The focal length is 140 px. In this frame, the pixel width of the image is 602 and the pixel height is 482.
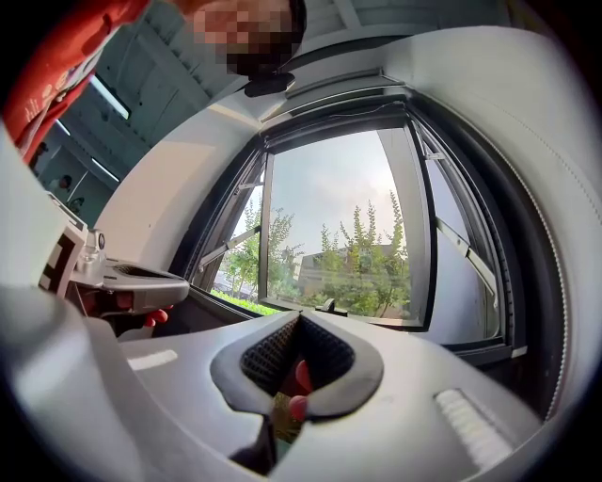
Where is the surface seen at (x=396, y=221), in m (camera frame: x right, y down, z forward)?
(0.337, -0.070, 0.447)

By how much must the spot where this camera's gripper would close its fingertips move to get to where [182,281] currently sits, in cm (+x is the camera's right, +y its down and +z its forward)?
(-13.6, -0.5, 3.3)

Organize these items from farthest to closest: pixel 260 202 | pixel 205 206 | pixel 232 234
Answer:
pixel 260 202
pixel 232 234
pixel 205 206

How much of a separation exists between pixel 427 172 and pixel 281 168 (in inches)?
24.62

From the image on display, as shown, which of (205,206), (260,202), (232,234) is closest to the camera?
(205,206)

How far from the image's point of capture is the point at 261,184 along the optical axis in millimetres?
653

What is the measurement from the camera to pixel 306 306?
1.834 ft

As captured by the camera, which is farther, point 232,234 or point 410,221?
point 232,234

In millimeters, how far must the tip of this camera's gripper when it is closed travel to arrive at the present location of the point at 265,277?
575

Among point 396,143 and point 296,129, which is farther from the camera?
point 296,129

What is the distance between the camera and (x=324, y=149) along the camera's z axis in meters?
0.584

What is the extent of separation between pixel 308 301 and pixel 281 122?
838mm

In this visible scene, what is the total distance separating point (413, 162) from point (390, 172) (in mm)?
98

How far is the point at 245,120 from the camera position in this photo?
550mm

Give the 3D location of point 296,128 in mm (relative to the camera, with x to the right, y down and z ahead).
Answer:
(-21, -523, 558)

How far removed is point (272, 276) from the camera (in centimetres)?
63.9

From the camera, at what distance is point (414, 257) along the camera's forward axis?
0.407 m

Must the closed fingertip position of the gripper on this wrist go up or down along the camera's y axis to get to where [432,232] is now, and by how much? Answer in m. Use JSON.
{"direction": "up", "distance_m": 0.082}

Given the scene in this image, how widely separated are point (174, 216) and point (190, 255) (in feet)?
0.412

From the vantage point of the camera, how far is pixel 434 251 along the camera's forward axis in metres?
0.341

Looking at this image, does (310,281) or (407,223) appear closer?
(407,223)

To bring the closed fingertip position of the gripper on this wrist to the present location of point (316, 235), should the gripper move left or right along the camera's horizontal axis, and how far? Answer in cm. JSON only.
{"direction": "right", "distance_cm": 6.8}

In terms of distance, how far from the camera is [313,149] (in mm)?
608

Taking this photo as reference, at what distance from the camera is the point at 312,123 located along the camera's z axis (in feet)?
1.720

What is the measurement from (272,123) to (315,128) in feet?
0.886

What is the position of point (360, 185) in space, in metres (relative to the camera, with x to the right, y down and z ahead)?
(0.232, -0.216, 0.510)

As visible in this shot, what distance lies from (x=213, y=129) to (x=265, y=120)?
0.351 meters
